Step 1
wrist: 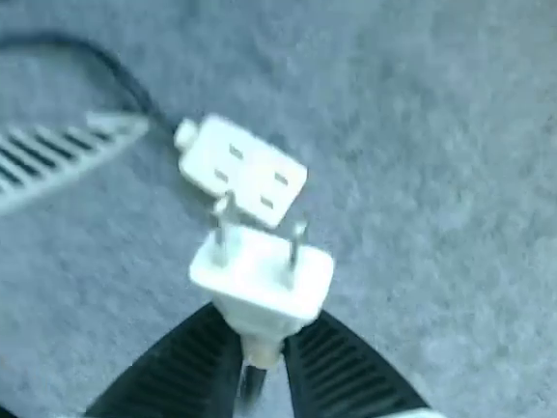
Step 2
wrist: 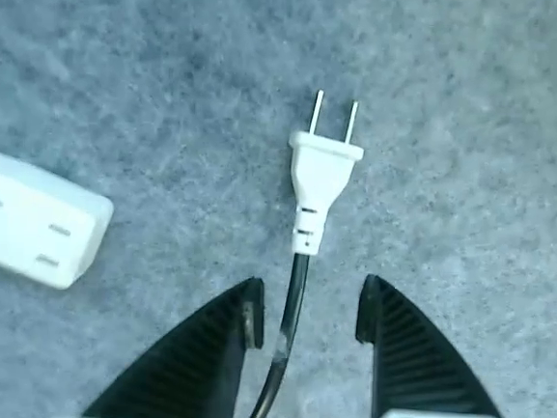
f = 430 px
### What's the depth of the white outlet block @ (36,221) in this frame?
142 mm.

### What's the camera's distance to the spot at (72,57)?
144 mm.

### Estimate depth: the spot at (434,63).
141 mm.

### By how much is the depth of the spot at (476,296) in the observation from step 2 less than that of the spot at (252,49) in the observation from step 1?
26 mm.

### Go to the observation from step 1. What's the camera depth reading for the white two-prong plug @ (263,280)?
99 mm.

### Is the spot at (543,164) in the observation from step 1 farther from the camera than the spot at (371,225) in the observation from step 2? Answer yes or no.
Yes.

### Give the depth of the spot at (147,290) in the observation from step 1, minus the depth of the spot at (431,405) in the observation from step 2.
135 mm.

